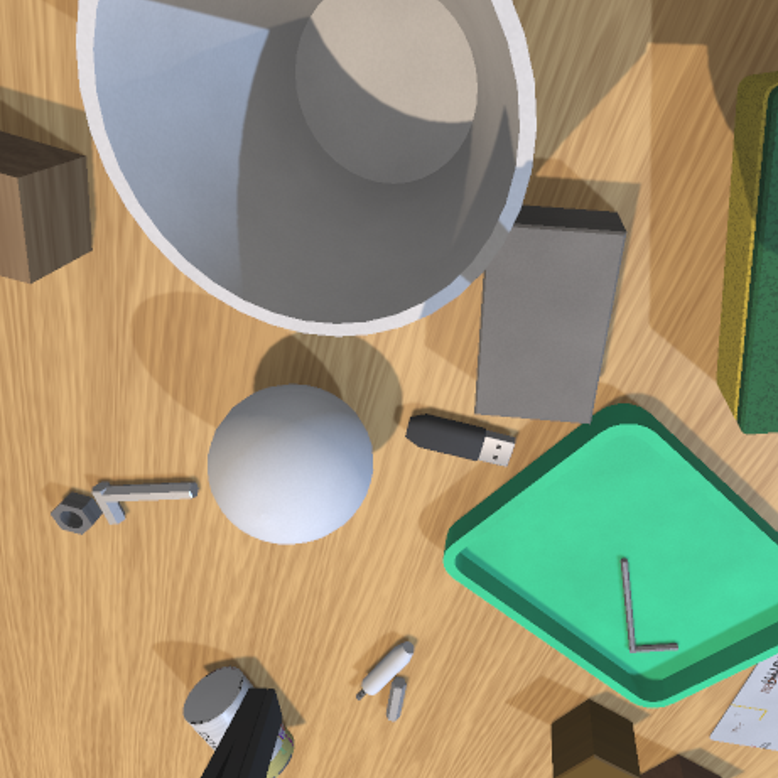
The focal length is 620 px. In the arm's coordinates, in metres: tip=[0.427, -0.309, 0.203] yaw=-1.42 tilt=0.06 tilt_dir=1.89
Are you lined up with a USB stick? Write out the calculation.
USB stick: pixel (459, 439)
Where the gripper would land: (548, 374)
Gap right in the picture ≈ -0.031 m
Gap up in the picture ≈ -0.039 m
Picture right, in the arm's axes = (cos(yaw), sin(yaw)) = (cos(-1.42), sin(-1.42)) = (0.150, -0.989)
Picture up, in the arm's axes = (-sin(yaw), cos(yaw)) = (0.989, 0.150)
Move = gap right × picture right + gap up × picture up = -0.031 × (0.150, -0.989) + (-0.039) × (0.989, 0.150) = (-0.043, 0.025) m
Goal = tip + move = (0.427, -0.309) + (-0.043, 0.025) = (0.384, -0.284) m
Length of the move = √((-0.043)² + 0.025²) = 0.050 m
Lined up (within 0.02 m)? 0.050 ≥ 0.02, so no
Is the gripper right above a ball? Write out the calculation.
Ball: pixel (291, 464)
Where the gripper would land: (548, 374)
Gap right in the picture ≈ -0.080 m
Gap up in the picture ≈ -0.021 m
Picture right, in the arm's axes = (cos(yaw), sin(yaw)) = (cos(-1.42), sin(-1.42)) = (0.150, -0.989)
Picture up, in the arm's axes = (-sin(yaw), cos(yaw)) = (0.989, 0.150)
Move = gap right × picture right + gap up × picture up = -0.080 × (0.150, -0.989) + (-0.021) × (0.989, 0.150) = (-0.033, 0.076) m
Goal = tip + move = (0.427, -0.309) + (-0.033, 0.076) = (0.394, -0.233) m
Length of the move = √((-0.033)² + 0.076²) = 0.083 m
Lined up (within 0.02 m)? 0.083 ≥ 0.02, so no
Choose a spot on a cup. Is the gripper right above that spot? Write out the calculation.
Cup: pixel (311, 117)
Where the gripper would land: (548, 374)
Gap right in the picture ≈ -0.075 m
Gap up in the picture ≈ 0.073 m
Picture right, in the arm's axes = (cos(yaw), sin(yaw)) = (cos(-1.42), sin(-1.42)) = (0.150, -0.989)
Picture up, in the arm's axes = (-sin(yaw), cos(yaw)) = (0.989, 0.150)
Move = gap right × picture right + gap up × picture up = -0.075 × (0.150, -0.989) + 0.073 × (0.989, 0.150) = (0.061, 0.085) m
Goal = tip + move = (0.427, -0.309) + (0.061, 0.085) = (0.488, -0.224) m
Length of the move = √(0.061² + 0.085²) = 0.105 m
Lined up (within 0.02 m)? 0.105 ≥ 0.02, so no
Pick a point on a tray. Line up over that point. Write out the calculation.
Tray: pixel (665, 552)
Where the gripper would land: (548, 374)
Gap right in the picture ≈ 0.057 m
Gap up in the picture ≈ -0.096 m
Picture right, in the arm's axes = (cos(yaw), sin(yaw)) = (cos(-1.42), sin(-1.42)) = (0.150, -0.989)
Picture up, in the arm's axes = (-sin(yaw), cos(yaw)) = (0.989, 0.150)
Move = gap right × picture right + gap up × picture up = 0.057 × (0.150, -0.989) + (-0.096) × (0.989, 0.150) = (-0.086, -0.071) m
Goal = tip + move = (0.427, -0.309) + (-0.086, -0.071) = (0.341, -0.380) m
Length of the move = √((-0.086)² + (-0.071)²) = 0.112 m
Lined up to begin with (within 0.02 m)? 0.112 ≥ 0.02, so no
